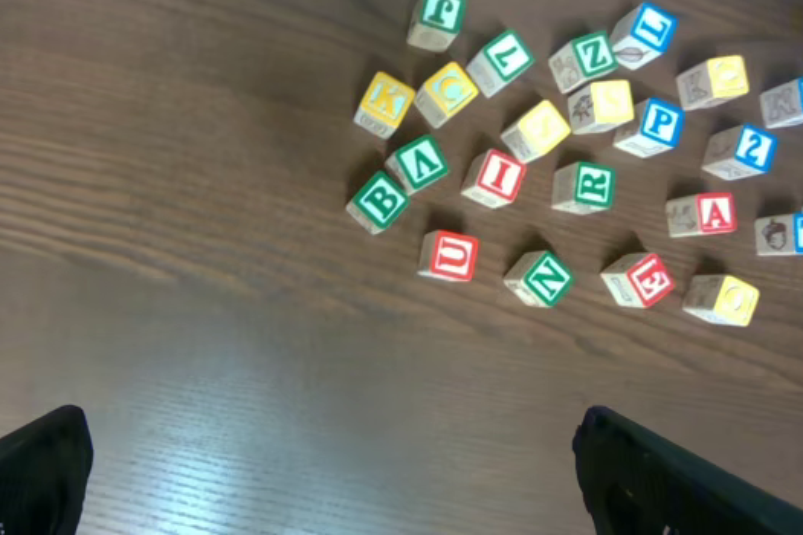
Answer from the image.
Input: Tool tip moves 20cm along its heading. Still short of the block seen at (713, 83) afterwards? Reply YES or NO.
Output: YES
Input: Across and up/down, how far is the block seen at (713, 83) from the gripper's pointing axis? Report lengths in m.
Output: To center the block seen at (713, 83) on the tool axis, the gripper moves 0.289m to the right and 0.030m up.
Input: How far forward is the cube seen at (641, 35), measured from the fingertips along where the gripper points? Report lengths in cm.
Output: About 32.9cm, forward only.
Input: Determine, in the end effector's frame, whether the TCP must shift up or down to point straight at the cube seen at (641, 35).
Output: In the gripper frame, the vertical direction toward the cube seen at (641, 35) is up.
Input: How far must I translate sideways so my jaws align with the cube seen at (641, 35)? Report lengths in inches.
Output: Roughly 9.1in to the right for the cube seen at (641, 35).
